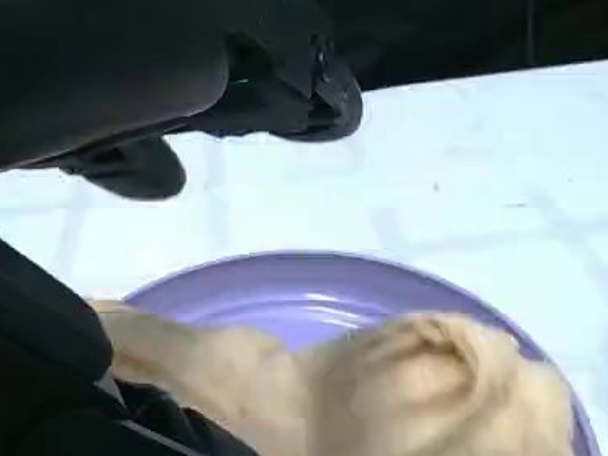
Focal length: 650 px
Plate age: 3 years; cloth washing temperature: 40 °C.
Which one is closer to the lens, pixel 362,232 or pixel 351,146, in this image?
Answer:
pixel 362,232
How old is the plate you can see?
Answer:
3 years
Find the real distance, not the image one, between the towel at 410,417 and pixel 362,232. (in millimeters)
Answer:
186 mm
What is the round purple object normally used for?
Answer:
It is normally used for holding or serving food.
Guess how far pixel 579,392 is from the lens. (in millimeters)
Answer:
257 mm
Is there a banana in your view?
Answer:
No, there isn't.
which one closer to camera, the towel at 410,417 or pixel 590,376?
Answer:
the towel at 410,417
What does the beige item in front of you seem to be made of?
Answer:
Soft fabric
